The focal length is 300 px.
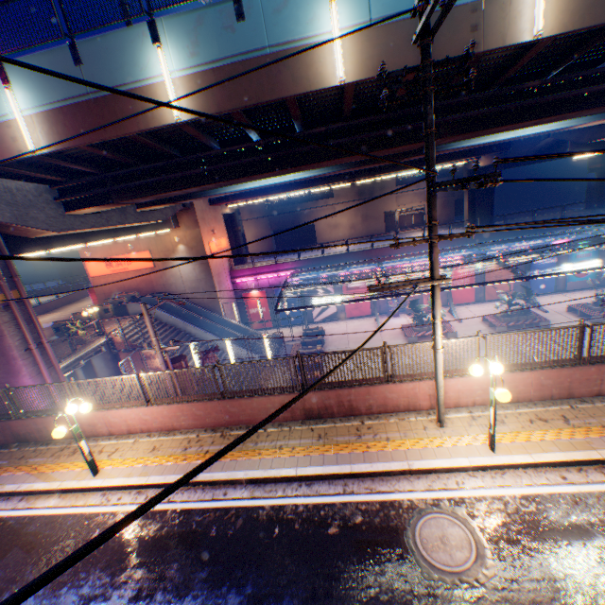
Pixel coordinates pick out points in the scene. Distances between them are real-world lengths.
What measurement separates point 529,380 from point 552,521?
355 centimetres

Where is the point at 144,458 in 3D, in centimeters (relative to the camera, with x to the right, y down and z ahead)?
(-474, 465, 905)

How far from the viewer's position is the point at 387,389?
8.80 meters

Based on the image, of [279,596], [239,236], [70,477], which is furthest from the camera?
[239,236]

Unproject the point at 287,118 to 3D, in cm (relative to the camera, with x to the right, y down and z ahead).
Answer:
(-55, -687, 1130)

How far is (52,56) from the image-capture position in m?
8.93

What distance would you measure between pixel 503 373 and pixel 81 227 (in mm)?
18350

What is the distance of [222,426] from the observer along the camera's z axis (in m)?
9.75

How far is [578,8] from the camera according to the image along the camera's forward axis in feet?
24.8

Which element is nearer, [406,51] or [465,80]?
[465,80]

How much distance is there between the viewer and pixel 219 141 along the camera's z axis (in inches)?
489

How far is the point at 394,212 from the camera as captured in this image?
48.5 meters

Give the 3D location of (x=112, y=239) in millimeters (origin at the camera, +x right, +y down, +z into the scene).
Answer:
(-12218, -4052, 19500)

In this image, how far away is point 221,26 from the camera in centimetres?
834

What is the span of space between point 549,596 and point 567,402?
205 inches

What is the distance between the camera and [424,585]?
5.21m

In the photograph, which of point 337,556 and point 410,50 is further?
point 410,50

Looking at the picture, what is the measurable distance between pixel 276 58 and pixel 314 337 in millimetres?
20985

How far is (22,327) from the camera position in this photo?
11.8 meters

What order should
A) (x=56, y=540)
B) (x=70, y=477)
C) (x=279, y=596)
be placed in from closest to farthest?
(x=279, y=596) → (x=56, y=540) → (x=70, y=477)

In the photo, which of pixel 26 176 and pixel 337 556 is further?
pixel 26 176

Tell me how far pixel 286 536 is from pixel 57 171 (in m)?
15.7

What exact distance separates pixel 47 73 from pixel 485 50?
1010 centimetres
